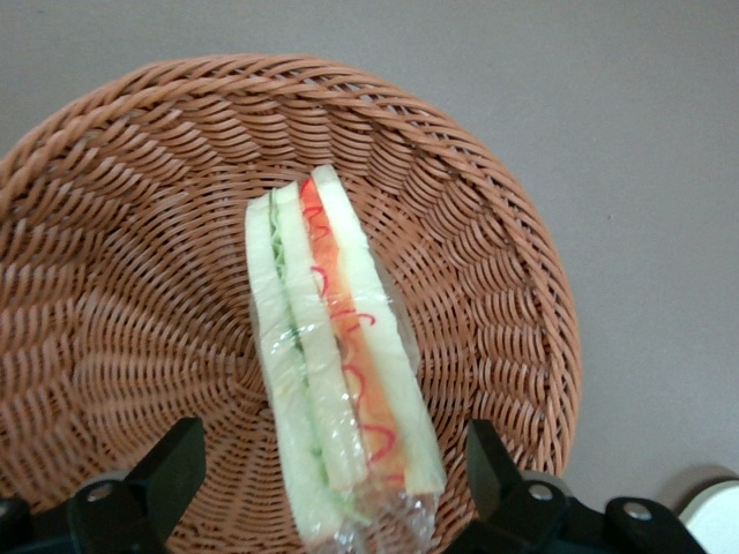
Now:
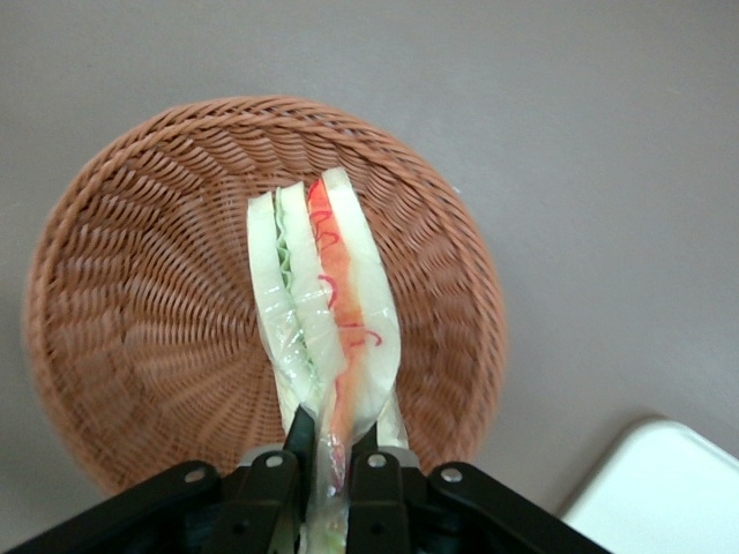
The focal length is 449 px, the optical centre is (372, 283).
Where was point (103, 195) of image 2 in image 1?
[50, 180]
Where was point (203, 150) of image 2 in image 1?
[194, 127]
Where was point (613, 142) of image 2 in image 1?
[690, 146]
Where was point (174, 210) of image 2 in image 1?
[150, 206]
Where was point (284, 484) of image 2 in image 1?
on the gripper
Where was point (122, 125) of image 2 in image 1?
[83, 93]
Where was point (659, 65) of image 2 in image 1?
out of view
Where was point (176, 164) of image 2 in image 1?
[155, 143]
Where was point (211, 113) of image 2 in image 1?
[208, 75]
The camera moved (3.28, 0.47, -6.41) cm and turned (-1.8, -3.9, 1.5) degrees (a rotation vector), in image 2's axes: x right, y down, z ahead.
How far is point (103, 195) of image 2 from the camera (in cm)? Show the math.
Match in image 1: (50, 180)
Lens distortion: small
With the camera's turn undone = (50, 180) rotated by (1.8, 3.9, -1.5) degrees = (89, 178)
Shift in y = 178 − 195 = -17 px
Pixels from centre = 178 − 283 = -105 px
Depth = (focal length × move down − pixels from centre × move ahead) / shift = (449 × 0.47 − (-105) × (-6.41)) / (-17) = (211.03 − 673.05) / (-17) = -462.02 / (-17) = 27.2 cm
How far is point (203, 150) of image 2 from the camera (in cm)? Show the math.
Match in image 1: (194, 127)
Lens distortion: small
With the camera's turn undone = (194, 127) rotated by (1.8, 3.9, -1.5) degrees = (223, 119)
Shift in y = 119 − 150 = -31 px
Pixels from centre = 119 − 283 = -164 px
Depth = (focal length × move down − pixels from centre × move ahead) / shift = (449 × 0.47 − (-164) × (-6.41)) / (-31) = (211.03 − 1051.24) / (-31) = -840.21 / (-31) = 27.1 cm
